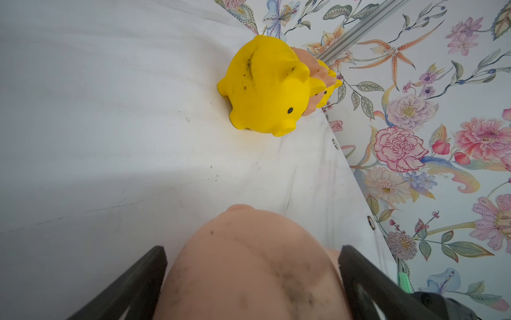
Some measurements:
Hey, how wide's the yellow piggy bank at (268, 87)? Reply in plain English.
Measured across, the yellow piggy bank at (268, 87) comes to 10.4 cm.
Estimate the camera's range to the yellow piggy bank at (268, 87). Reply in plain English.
Looking through the camera, the yellow piggy bank at (268, 87) is about 19.0 cm away.
